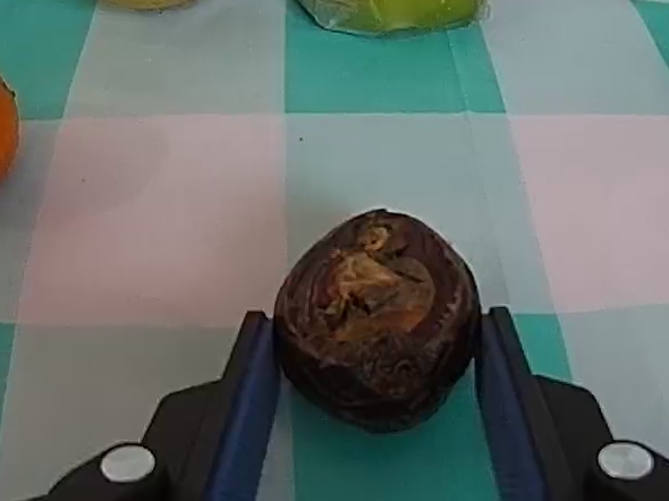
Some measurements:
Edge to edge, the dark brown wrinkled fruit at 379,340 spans 1.3 inches.
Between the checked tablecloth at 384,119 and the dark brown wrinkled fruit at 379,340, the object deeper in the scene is the checked tablecloth.
